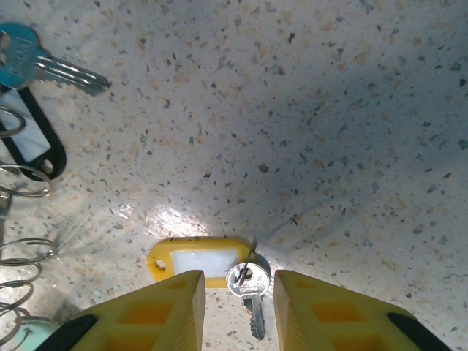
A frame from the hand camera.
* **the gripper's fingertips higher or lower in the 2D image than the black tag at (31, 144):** lower
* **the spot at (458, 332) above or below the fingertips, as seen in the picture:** below
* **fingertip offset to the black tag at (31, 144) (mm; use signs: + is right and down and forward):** [-93, -30, +52]
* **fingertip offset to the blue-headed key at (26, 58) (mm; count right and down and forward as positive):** [-89, -65, +60]
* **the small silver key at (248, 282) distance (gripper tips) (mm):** 31
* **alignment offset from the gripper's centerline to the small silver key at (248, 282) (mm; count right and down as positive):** [+4, +22]
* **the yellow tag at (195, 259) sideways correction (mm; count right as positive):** -19
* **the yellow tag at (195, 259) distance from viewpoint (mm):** 123
